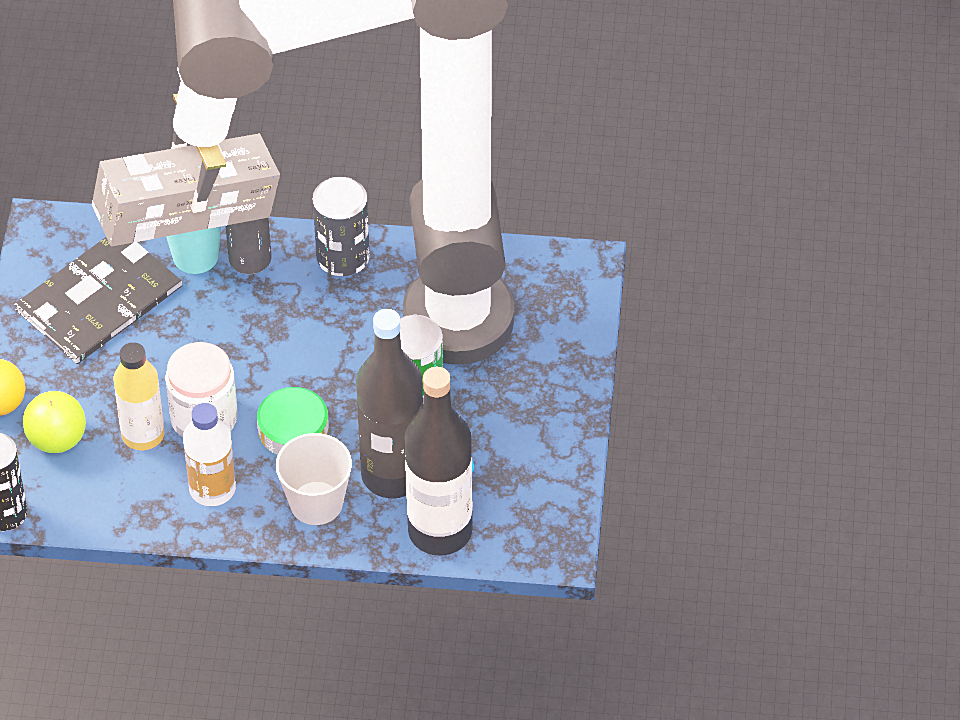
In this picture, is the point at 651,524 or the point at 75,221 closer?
the point at 75,221

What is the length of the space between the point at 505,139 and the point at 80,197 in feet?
2.091

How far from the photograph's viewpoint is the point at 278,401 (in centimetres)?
453.1

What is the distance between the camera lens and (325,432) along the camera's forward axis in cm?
452.3

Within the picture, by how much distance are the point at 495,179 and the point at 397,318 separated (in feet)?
4.493

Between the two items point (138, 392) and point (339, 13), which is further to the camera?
point (138, 392)

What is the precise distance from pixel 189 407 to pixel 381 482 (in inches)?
9.59

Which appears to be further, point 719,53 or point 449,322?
point 719,53

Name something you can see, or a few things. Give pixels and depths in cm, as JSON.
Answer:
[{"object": "bottle", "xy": [438, 471], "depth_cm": 430.2}, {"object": "book", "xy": [97, 297], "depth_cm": 465.5}]

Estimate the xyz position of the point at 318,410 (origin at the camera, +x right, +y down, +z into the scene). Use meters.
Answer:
(-0.193, 0.060, 4.523)

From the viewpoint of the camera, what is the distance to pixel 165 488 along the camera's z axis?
177.14 inches

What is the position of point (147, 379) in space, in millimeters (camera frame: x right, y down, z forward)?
(-389, 23, 4439)

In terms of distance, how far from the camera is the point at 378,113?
5.694m

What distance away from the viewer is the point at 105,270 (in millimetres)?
4680

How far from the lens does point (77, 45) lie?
227.46 inches

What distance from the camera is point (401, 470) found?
14.587 feet

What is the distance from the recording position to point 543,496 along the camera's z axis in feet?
14.731

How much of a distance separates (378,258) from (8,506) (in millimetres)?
589
